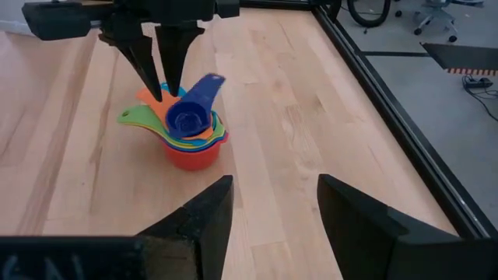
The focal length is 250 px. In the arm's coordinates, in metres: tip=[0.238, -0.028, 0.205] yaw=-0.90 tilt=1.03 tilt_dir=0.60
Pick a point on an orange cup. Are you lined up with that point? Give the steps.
Orange cup: pixel (192, 162)
Spot straight below the gripper: (235, 276)
Gap right in the picture ≈ -0.063 m
Gap up in the picture ≈ 0.129 m
Picture right, in the arm's axes = (cos(yaw), sin(yaw)) = (cos(-0.90), sin(-0.90)) = (0.622, -0.783)
Picture up, in the arm's axes = (-sin(yaw), cos(yaw)) = (0.783, 0.622)
Move = gap right × picture right + gap up × picture up = -0.063 × (0.622, -0.783) + 0.129 × (0.783, 0.622) = (0.062, 0.130) m
New position = tip + move = (0.238, -0.028) + (0.062, 0.130) = (0.300, 0.102) m
Distance to move = √(0.062² + 0.130²) = 0.144 m
Lined up (within 0.02 m)? 0.144 ≥ 0.02, so no
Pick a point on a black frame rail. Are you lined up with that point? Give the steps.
Black frame rail: pixel (472, 225)
Spot straight below the gripper: (235, 276)
Gap right in the picture ≈ 0.332 m
Gap up in the picture ≈ 0.069 m
Picture right, in the arm's axes = (cos(yaw), sin(yaw)) = (cos(-0.90), sin(-0.90)) = (0.622, -0.783)
Picture up, in the arm's axes = (-sin(yaw), cos(yaw)) = (0.783, 0.622)
Move = gap right × picture right + gap up × picture up = 0.332 × (0.622, -0.783) + 0.069 × (0.783, 0.622) = (0.261, -0.217) m
New position = tip + move = (0.238, -0.028) + (0.261, -0.217) = (0.499, -0.245) m
Distance to move = √(0.261² + (-0.217)²) = 0.339 m
Lined up (within 0.02 m)? 0.339 ≥ 0.02, so no
